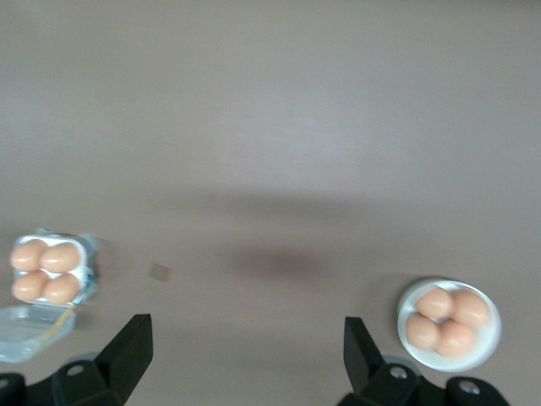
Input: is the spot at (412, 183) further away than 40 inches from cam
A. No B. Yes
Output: A.
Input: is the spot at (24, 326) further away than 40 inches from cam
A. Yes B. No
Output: B.
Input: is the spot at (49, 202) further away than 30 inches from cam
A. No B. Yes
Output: A.
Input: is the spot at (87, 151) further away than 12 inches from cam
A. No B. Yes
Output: B.
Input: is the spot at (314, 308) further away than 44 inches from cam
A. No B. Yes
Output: A.
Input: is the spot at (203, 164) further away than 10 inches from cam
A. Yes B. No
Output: A.
